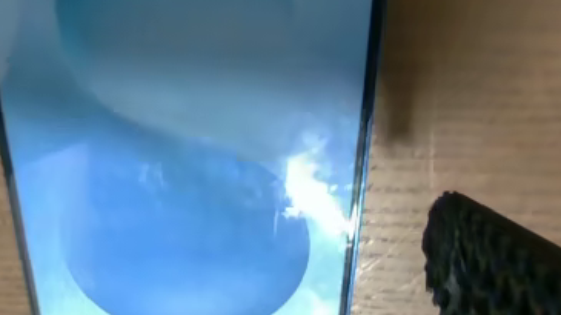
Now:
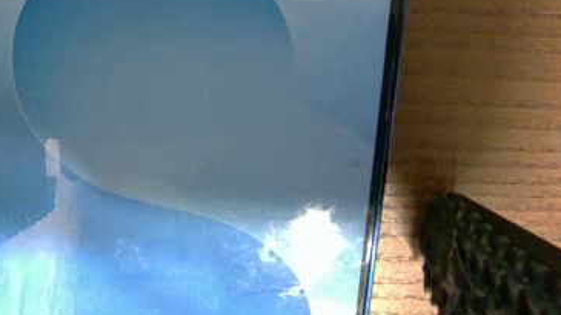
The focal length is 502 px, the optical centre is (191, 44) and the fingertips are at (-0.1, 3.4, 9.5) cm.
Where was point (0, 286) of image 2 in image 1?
[45, 217]
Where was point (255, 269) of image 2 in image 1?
[261, 191]
